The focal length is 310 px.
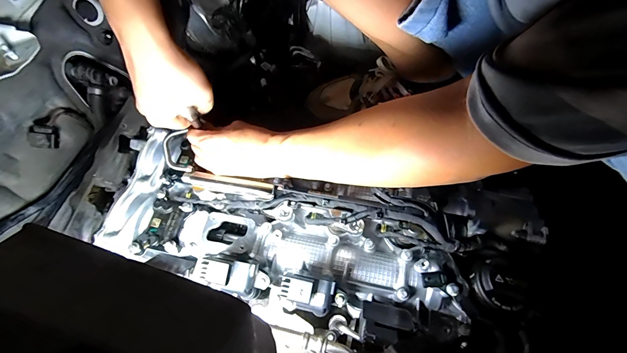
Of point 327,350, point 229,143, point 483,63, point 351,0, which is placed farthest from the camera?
point 229,143

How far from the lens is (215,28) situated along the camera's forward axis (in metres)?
0.614

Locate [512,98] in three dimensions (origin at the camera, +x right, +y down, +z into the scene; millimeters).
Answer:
(108, -43, 166)

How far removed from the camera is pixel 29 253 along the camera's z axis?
0.675ft

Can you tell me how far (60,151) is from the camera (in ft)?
1.663

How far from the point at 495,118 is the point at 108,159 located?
438 mm

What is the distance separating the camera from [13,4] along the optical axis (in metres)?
0.453

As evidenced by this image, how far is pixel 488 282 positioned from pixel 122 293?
321 mm

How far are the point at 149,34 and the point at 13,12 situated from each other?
36.3 centimetres

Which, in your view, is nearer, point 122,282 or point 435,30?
point 122,282

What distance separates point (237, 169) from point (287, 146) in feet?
0.301

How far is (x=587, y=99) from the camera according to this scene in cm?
14.1

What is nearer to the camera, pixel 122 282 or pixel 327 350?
pixel 122 282

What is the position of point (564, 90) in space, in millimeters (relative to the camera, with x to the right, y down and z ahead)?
(121, -42, 147)

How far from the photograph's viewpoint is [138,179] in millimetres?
425

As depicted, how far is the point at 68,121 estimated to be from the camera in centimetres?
51.5

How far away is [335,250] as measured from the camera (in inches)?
15.10

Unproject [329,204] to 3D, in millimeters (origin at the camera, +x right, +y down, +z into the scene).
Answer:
(18, 30, 336)

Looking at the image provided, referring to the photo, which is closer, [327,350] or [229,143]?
[327,350]

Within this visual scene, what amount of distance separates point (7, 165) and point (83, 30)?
25.6 cm

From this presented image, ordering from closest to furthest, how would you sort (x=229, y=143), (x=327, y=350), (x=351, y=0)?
(x=351, y=0) → (x=327, y=350) → (x=229, y=143)

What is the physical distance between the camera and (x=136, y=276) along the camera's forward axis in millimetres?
204

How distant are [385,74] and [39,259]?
431mm
